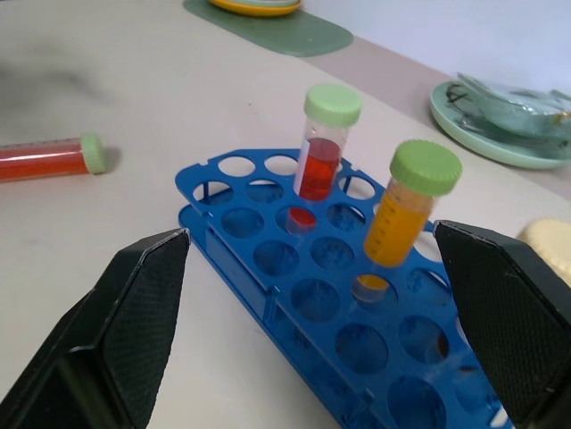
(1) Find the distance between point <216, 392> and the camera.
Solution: The depth is 0.198 meters.
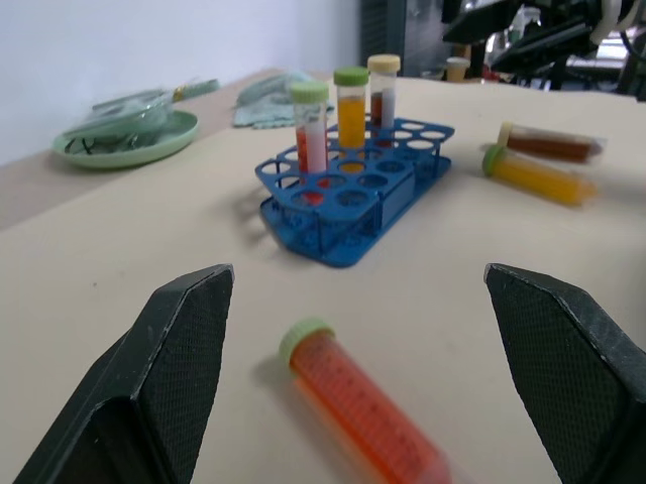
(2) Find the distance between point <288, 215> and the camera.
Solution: The depth is 0.379 meters.
